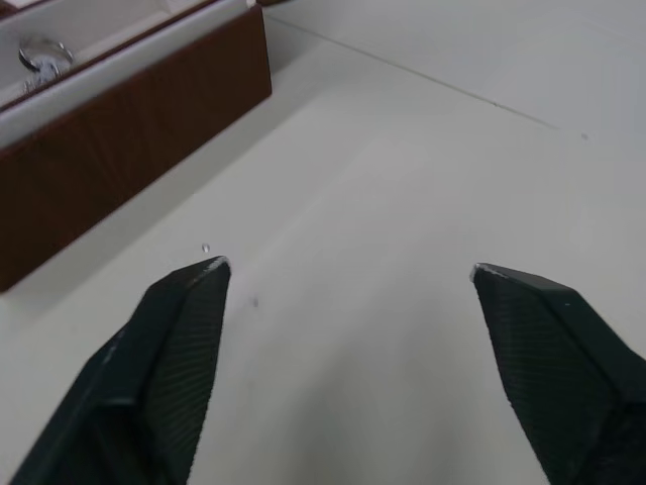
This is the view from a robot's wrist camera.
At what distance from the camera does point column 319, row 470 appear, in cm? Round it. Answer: 12
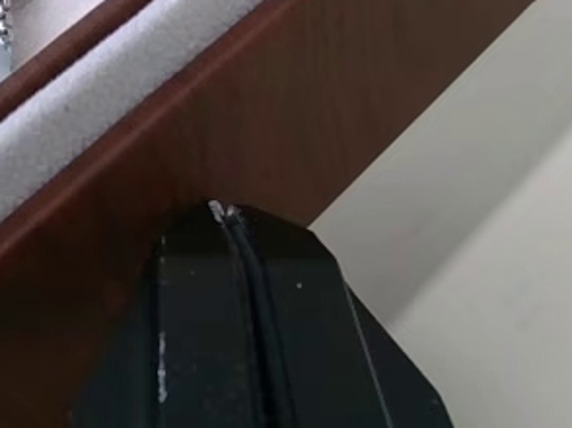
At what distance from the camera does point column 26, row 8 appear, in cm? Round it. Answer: 13
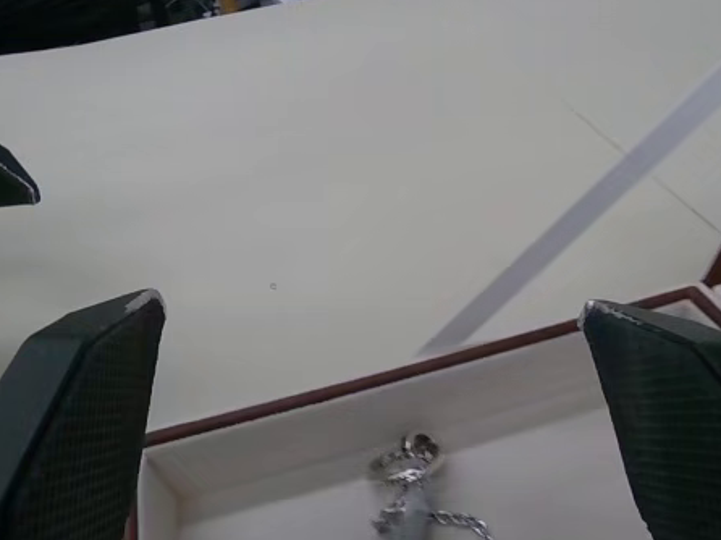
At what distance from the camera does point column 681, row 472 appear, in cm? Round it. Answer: 8
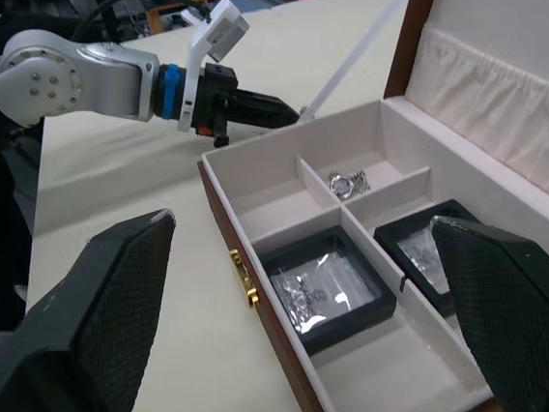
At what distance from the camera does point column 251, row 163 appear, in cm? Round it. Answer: 30
